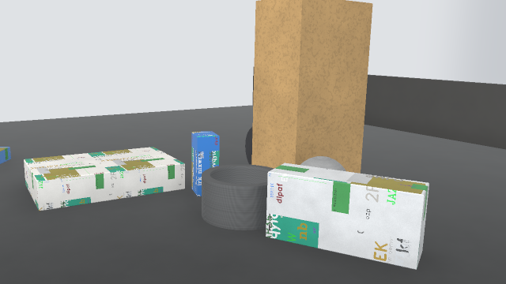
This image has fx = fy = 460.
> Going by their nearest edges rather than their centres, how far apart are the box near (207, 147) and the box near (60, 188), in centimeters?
approx. 0.9 cm
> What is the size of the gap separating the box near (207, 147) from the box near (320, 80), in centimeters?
approx. 5.6 cm
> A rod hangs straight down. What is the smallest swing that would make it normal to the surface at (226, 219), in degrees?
approx. 90°
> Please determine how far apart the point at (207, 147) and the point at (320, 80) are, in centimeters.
approx. 16.4 cm
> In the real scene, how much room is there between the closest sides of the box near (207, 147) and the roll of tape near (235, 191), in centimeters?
approx. 3.0 cm
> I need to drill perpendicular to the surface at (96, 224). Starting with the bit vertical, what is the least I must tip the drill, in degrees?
approx. 0°
